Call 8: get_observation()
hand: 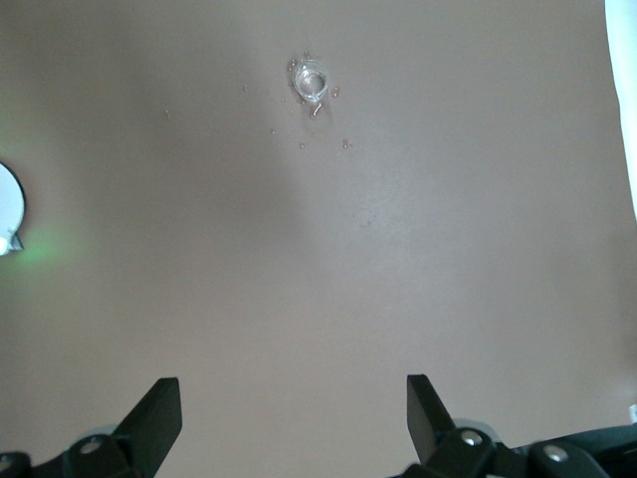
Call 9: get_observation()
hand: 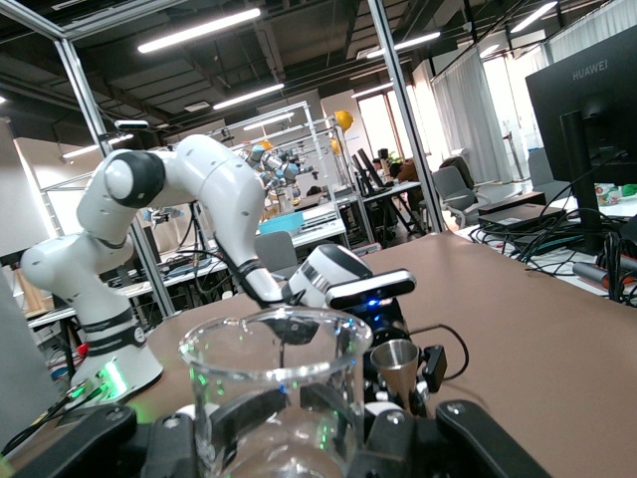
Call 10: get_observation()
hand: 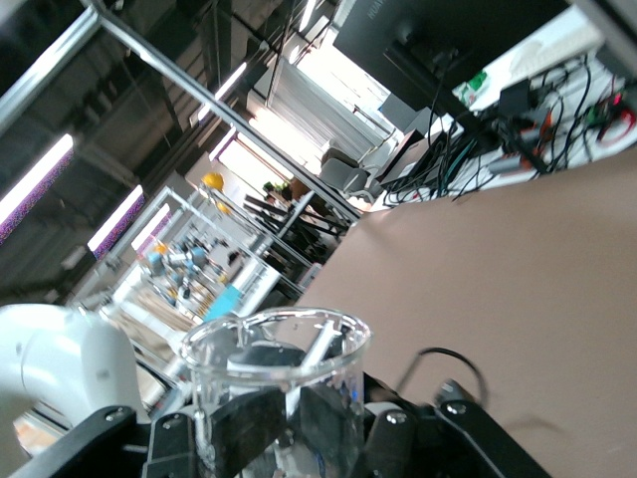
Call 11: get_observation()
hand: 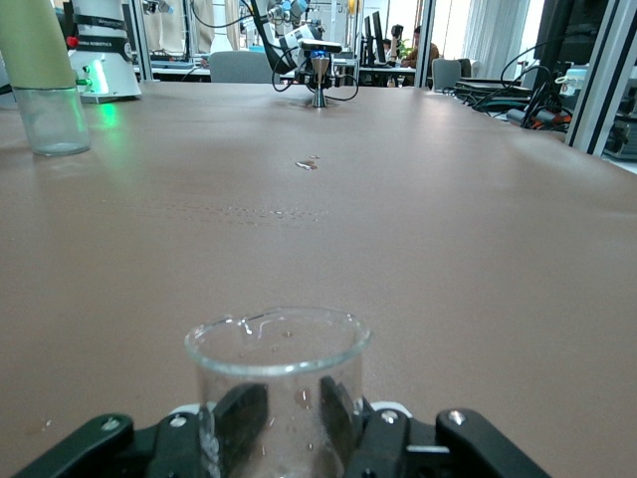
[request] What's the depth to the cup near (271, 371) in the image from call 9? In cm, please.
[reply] The cup near (271, 371) in the image from call 9 sits about 10.1 cm away.
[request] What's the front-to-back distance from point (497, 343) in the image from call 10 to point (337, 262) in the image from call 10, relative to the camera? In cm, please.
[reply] I'd say 86.8 cm.
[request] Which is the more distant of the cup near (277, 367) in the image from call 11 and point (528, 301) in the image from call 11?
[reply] It would be point (528, 301) in the image from call 11.
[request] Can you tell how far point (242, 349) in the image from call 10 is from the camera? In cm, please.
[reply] Around 12.6 cm.
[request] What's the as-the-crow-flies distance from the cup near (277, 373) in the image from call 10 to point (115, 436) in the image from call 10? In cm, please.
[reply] About 4.5 cm apart.
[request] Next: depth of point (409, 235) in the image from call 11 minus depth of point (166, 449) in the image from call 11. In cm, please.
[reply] By about 22.3 cm.
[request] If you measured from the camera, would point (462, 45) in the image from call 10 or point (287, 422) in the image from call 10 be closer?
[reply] Closer: point (287, 422) in the image from call 10
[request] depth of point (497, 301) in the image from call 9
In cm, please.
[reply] Roughly 79.4 cm from the viewpoint.
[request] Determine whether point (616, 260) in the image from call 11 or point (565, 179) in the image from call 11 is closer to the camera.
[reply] Point (616, 260) in the image from call 11 is closer.
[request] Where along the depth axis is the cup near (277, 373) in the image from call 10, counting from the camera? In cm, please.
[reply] 9.2 cm.
